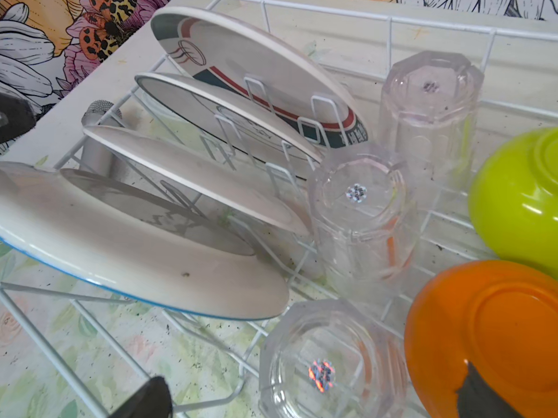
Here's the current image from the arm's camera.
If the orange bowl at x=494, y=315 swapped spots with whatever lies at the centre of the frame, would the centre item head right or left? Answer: right
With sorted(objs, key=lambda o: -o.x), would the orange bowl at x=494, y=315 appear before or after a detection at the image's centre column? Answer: before
